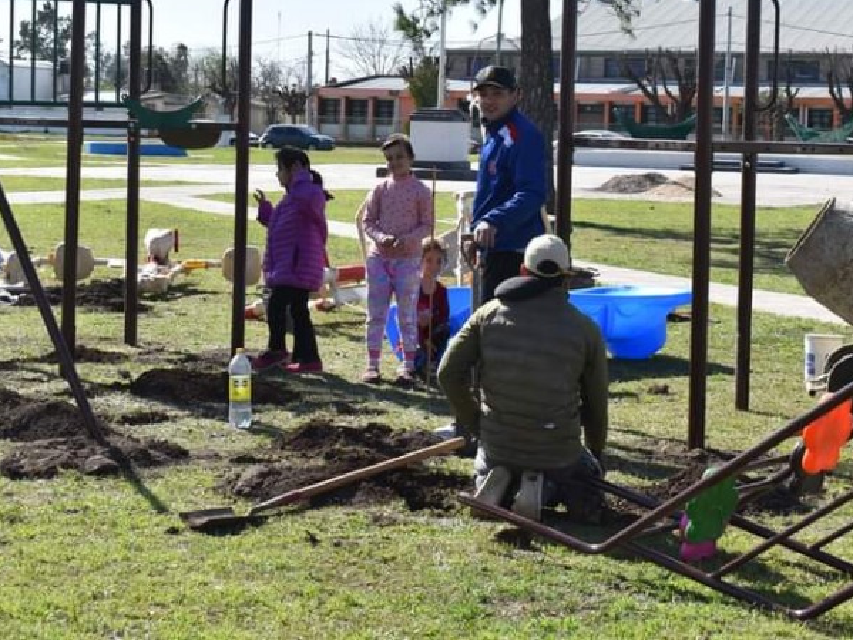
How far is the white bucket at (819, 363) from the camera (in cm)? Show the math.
Edge pixels: (818, 333), (817, 395)
Actual size ≈ 39.3 cm
Size in the image = √((818 − 817)² + (395 − 333)²) = 62 px
Focal length ≈ 1570 px
Distance = focal length × actual size / size in the image = 1570 × 39.3 / 62 = 995.2 cm
